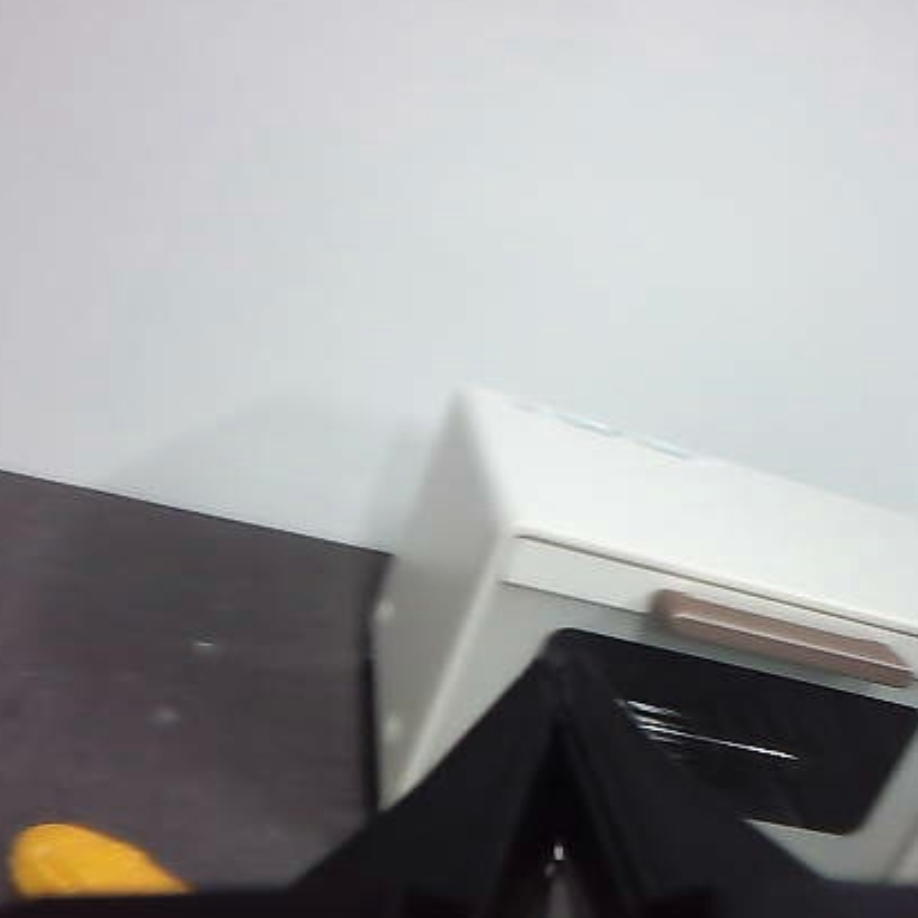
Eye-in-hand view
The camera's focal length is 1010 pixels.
If you faced the camera, which of your ears, right or left, would be farther from the handle?
right

Which side of the frame should the arm head for if it wants to touch the handle: left or right?
right

